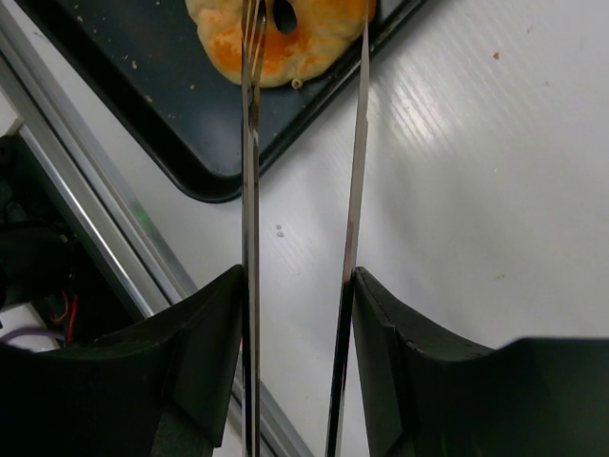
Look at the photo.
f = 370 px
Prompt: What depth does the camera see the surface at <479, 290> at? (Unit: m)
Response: Its depth is about 0.23 m.

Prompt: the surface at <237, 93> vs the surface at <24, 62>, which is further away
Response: The surface at <24, 62>, by depth.

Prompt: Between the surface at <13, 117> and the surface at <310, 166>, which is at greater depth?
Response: The surface at <13, 117> sits farther back.

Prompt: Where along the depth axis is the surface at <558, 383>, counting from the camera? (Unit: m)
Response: About 0.03 m.

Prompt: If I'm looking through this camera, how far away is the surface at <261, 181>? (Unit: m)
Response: The depth is 0.25 m.

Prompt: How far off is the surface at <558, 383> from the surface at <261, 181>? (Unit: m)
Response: They're about 0.23 m apart.

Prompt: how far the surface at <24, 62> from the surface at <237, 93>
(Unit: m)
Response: Around 0.19 m.

